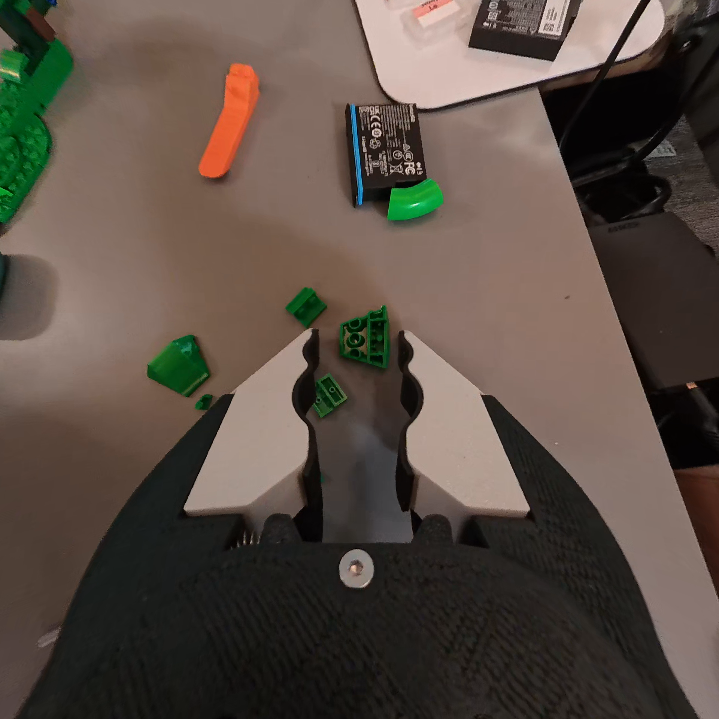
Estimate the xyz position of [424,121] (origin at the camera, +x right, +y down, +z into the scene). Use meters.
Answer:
(0.039, -0.141, 0.178)

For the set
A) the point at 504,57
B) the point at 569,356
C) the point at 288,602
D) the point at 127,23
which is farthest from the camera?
the point at 127,23

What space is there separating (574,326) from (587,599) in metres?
0.134

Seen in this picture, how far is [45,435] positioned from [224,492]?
0.166m

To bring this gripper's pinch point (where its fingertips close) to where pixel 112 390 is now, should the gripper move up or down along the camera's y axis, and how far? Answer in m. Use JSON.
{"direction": "down", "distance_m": 0.030}

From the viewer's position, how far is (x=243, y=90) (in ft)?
0.590

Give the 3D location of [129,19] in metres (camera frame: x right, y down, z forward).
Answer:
(-0.160, -0.236, 0.210)

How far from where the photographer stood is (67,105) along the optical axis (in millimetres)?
200

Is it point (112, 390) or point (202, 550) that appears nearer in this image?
point (202, 550)

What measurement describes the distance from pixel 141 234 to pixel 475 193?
0.636 feet

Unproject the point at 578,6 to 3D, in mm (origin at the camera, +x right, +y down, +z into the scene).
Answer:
(121, -195, 166)

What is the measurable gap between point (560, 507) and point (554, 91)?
23.7 centimetres

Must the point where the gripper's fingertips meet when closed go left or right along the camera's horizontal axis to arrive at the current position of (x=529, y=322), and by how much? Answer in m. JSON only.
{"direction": "right", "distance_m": 0.086}

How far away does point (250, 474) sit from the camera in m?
0.070

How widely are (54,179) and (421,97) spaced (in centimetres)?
23.2

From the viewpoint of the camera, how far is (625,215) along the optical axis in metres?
0.180

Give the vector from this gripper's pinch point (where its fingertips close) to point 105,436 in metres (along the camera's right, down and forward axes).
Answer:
(-0.132, 0.054, 0.004)

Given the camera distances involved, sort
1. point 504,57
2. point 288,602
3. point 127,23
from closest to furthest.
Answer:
point 288,602 < point 504,57 < point 127,23

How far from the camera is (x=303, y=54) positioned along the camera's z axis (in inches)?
7.62

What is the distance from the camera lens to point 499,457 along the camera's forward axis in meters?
0.074

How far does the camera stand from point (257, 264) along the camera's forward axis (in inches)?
6.67

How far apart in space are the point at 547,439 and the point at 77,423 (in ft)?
0.781

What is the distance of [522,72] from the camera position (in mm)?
175

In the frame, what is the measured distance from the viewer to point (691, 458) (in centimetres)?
14.7

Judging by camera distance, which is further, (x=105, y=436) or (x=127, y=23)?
(x=127, y=23)

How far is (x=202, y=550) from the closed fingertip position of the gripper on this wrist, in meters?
0.113
